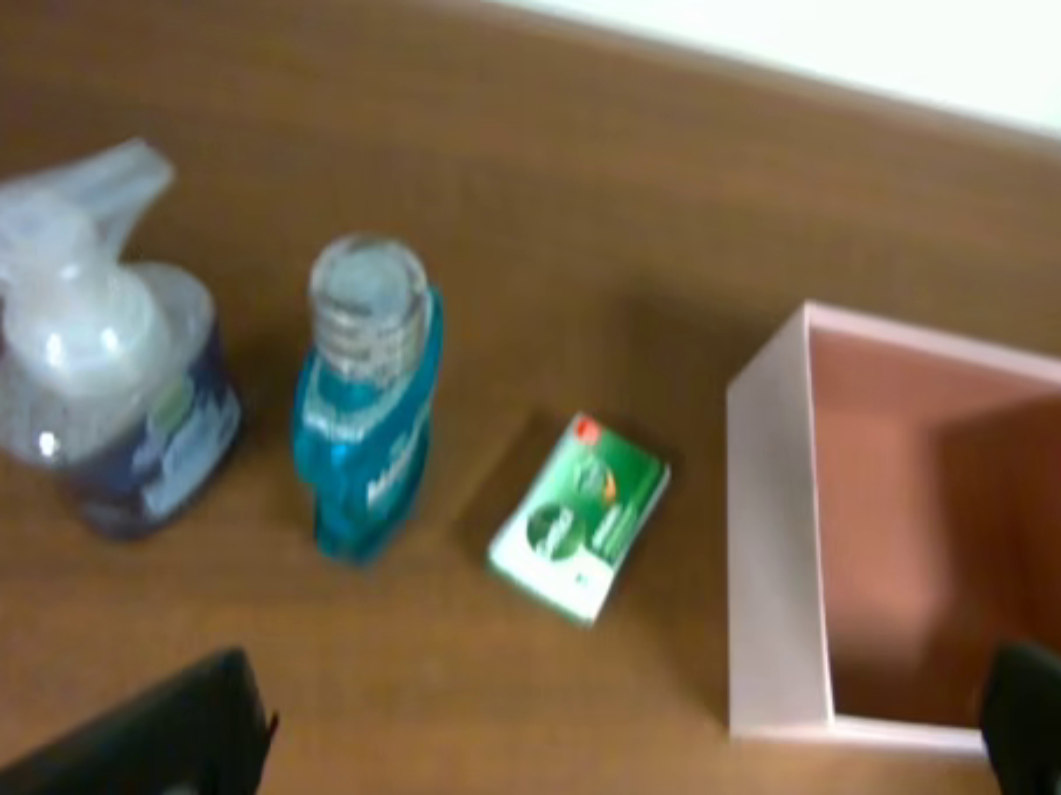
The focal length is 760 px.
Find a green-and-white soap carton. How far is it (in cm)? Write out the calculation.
Position in the image: (560, 546)
Edges: (536, 593), (626, 441)
Apparent size = sqrt((626 - 536)**2 + (593 - 441)**2) = 177 px
True size ~ 8.8 cm
Distance = focal length * true size / apparent size = 760 * 8.8 / 177 = 37.8 cm
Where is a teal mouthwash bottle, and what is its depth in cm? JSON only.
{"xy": [362, 409], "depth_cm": 23.4}
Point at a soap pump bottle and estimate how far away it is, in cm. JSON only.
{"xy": [113, 406], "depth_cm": 24.2}
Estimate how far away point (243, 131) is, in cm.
42.8
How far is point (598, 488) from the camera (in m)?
0.36
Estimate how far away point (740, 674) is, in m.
0.36
